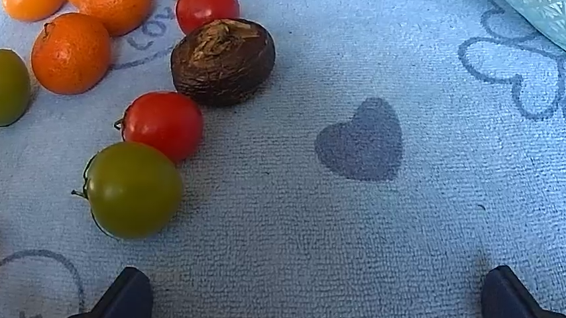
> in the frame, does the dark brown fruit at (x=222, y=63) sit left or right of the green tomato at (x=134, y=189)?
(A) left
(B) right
(B) right
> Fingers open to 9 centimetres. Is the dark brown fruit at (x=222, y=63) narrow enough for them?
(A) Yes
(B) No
(A) Yes
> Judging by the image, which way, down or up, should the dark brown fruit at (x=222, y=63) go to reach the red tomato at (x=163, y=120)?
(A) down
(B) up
(A) down
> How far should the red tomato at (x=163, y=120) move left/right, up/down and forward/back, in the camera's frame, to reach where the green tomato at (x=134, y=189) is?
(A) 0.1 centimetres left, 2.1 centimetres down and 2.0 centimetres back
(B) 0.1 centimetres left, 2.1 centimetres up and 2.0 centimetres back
(A) 0.1 centimetres left, 2.1 centimetres down and 2.0 centimetres back
